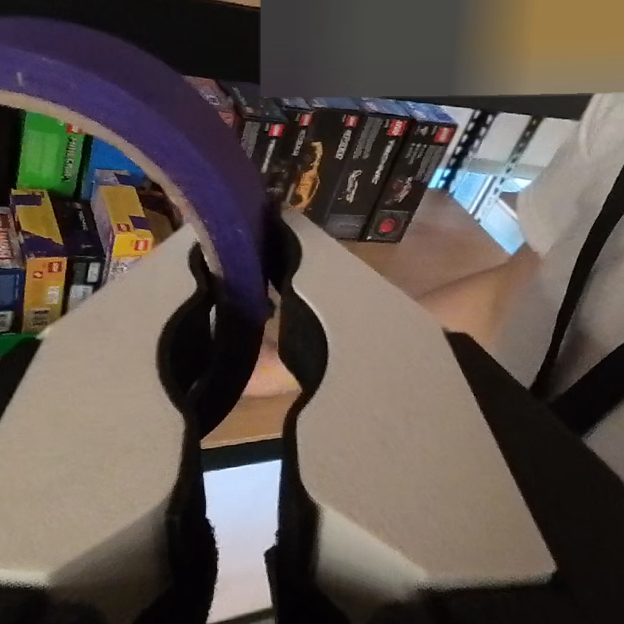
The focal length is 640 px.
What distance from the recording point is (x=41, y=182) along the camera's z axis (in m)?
0.780

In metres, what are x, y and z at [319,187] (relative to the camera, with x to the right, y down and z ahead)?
(0.008, -0.218, 1.097)

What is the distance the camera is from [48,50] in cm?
9.3

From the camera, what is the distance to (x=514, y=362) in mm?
334

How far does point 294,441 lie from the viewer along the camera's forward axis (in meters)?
0.080

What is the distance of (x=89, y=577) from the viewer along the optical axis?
6.5 centimetres

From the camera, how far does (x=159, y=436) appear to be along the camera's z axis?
7.9 centimetres

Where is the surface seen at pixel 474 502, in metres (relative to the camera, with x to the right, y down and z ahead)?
(0.017, 0.021, 0.074)

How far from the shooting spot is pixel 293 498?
0.077 meters

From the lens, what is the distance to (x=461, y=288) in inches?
15.71

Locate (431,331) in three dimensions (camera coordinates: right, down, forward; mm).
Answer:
(17, 3, 98)

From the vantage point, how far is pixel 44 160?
29.96 inches
